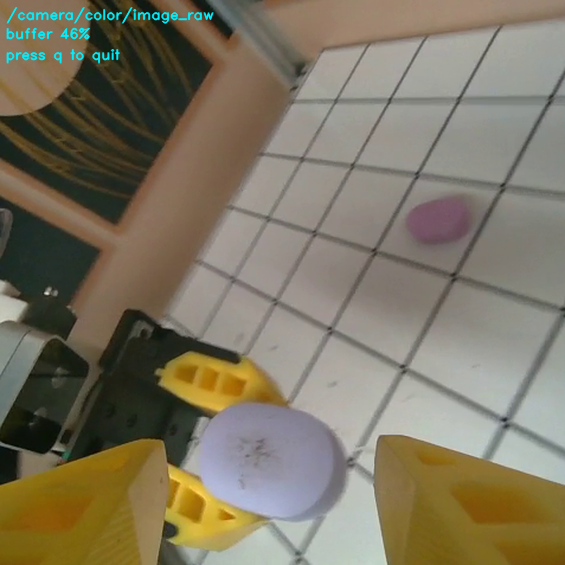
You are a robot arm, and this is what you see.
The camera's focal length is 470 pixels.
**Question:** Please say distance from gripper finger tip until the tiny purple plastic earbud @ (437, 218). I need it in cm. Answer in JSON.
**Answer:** {"estimate_cm": 41.4}

